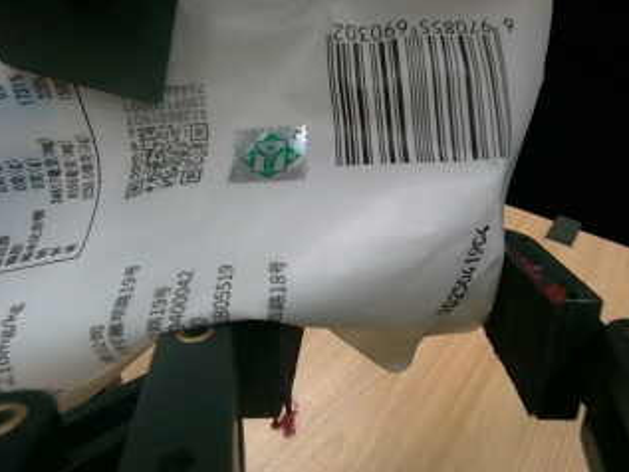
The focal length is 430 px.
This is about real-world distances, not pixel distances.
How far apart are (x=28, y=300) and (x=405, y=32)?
0.07m

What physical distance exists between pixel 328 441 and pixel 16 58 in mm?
179

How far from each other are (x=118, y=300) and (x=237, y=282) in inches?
0.67

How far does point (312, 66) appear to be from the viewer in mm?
65

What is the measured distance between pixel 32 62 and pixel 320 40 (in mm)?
41

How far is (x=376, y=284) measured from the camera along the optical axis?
6.3 cm

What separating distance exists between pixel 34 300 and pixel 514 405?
0.701 feet

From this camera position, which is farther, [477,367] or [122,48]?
[477,367]

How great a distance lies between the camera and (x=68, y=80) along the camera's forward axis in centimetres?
6.6

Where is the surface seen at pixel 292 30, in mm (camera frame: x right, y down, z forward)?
(-3, -30, 64)

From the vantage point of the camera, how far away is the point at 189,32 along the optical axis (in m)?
0.06

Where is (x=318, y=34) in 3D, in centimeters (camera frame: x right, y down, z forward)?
(0.1, -3.0, 6.4)

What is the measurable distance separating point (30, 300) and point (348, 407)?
16.9 cm

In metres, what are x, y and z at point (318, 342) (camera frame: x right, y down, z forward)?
(0.003, 0.059, 0.242)

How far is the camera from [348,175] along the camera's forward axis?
65mm

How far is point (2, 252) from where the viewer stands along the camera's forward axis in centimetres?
6.8

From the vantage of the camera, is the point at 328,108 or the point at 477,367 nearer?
the point at 328,108

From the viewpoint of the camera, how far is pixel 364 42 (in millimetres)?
64

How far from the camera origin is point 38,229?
68mm

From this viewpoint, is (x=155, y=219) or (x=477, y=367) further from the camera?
(x=477, y=367)

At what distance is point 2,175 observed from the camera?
0.07 metres
